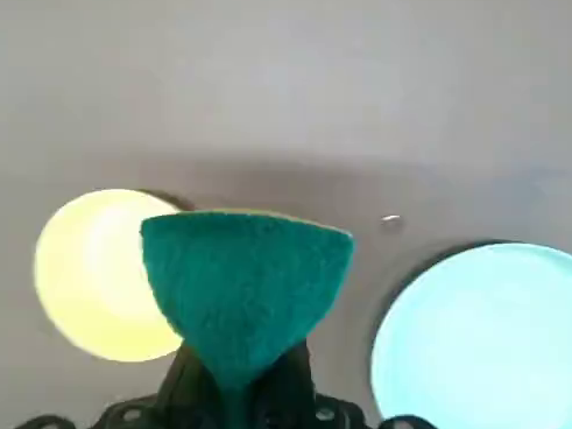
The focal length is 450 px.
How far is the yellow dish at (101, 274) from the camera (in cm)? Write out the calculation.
Real span ≈ 11.6 cm
Opposite edges: (106, 190), (106, 359)
Span in the image = 359 - 190 = 169 px
Depth = focal length * real span / span in the image = 450 * 11.6 / 169 = 30.9 cm
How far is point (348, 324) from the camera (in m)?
0.34
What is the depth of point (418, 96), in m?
0.31
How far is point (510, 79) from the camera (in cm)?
30.1
